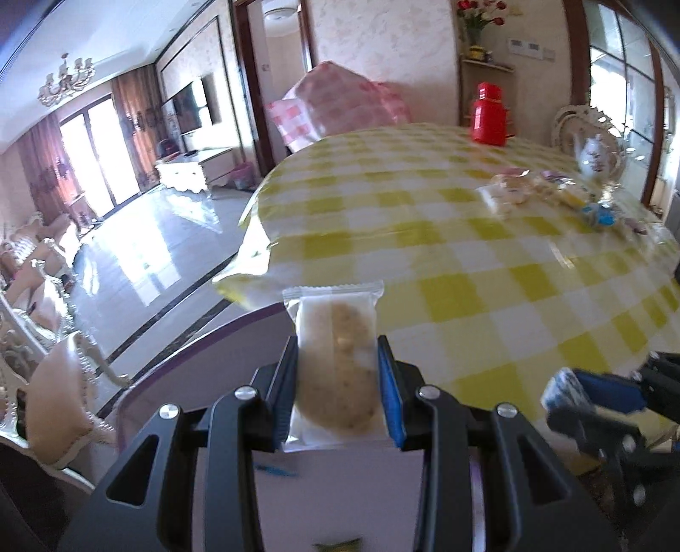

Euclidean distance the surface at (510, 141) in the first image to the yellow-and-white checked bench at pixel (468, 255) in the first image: 93.6 centimetres
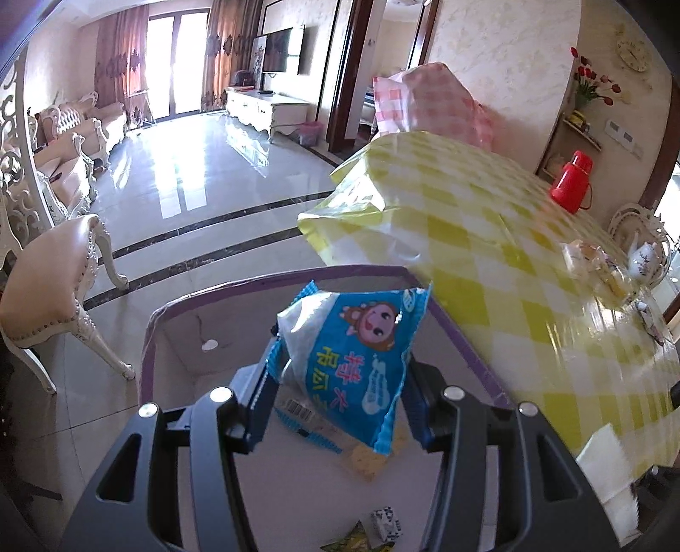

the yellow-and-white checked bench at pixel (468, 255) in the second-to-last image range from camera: 28.4 centimetres
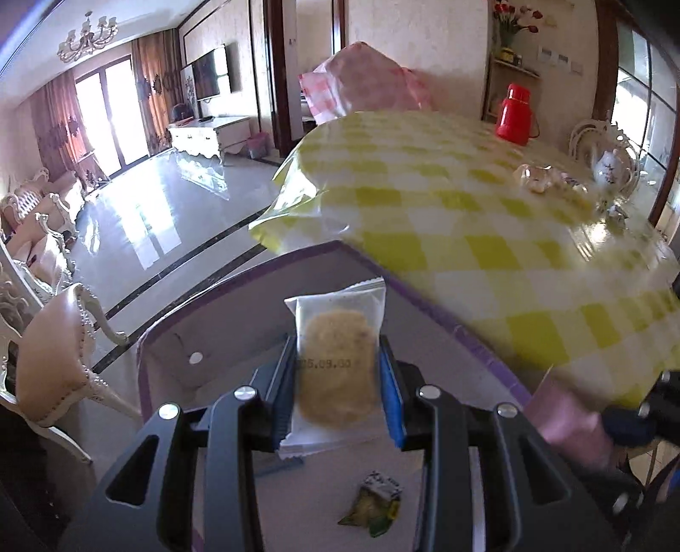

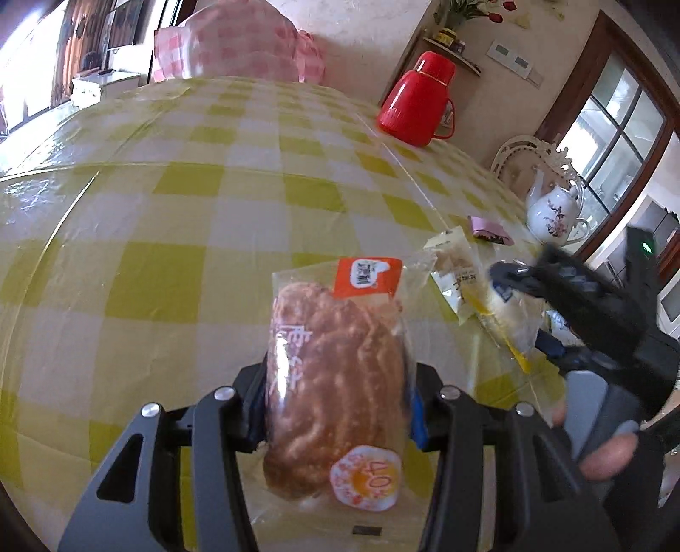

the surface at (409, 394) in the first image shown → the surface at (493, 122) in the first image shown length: 98.1 centimetres
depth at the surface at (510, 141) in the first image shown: 80.3 centimetres
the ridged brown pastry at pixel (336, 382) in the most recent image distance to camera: 8.1 centimetres
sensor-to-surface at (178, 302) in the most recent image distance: 12.3 centimetres
